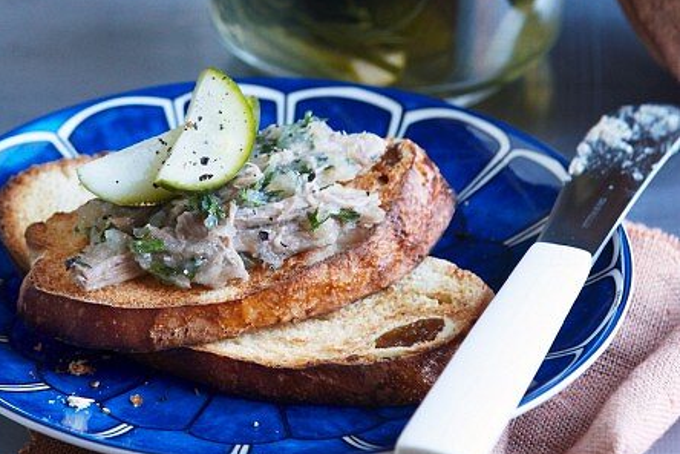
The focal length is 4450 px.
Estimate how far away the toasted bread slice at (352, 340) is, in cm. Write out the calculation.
Edge pixels: (179, 377), (471, 272)
True span ≈ 8.2 cm
Apparent span = sqrt((471 - 179)^2 + (377 - 272)^2) = 310 px
Depth = focal length * true span / apparent span = 4450 * 8.2 / 310 = 117.7 cm
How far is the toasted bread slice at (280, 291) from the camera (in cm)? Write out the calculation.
Edge pixels: (19, 303), (454, 212)
True span ≈ 11.8 cm
Apparent span = sqrt((454 - 19)^2 + (303 - 212)^2) = 444 px
Depth = focal length * true span / apparent span = 4450 * 11.8 / 444 = 118.3 cm
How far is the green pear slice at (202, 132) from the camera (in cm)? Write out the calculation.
Edge pixels: (224, 73), (172, 191)
True span ≈ 3.5 cm
Apparent span = sqrt((224 - 172)^2 + (191 - 73)^2) = 129 px
Depth = focal length * true span / apparent span = 4450 * 3.5 / 129 = 120.7 cm
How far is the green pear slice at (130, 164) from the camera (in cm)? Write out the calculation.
Edge pixels: (77, 174), (179, 136)
True span ≈ 3.0 cm
Apparent span = sqrt((179 - 77)^2 + (174 - 136)^2) = 109 px
Depth = focal length * true span / apparent span = 4450 * 3.0 / 109 = 122.5 cm
